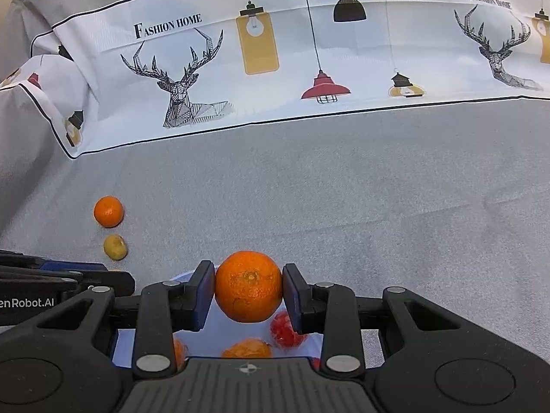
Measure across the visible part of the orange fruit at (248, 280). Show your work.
Actual span ≈ 3.1 cm
Edges: (248, 251), (248, 322)
Apparent span = 322 - 251 = 71 px
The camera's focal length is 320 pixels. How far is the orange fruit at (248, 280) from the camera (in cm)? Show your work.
Distance from the camera = focal length · actual span / apparent span = 320 · 3.1 / 71 = 14.0 cm
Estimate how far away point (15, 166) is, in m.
0.387
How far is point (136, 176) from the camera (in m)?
0.449
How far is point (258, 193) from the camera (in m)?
0.379
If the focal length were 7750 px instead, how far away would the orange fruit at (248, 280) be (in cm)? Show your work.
Distance from the camera = focal length · actual span / apparent span = 7750 · 3.1 / 71 = 338.4 cm
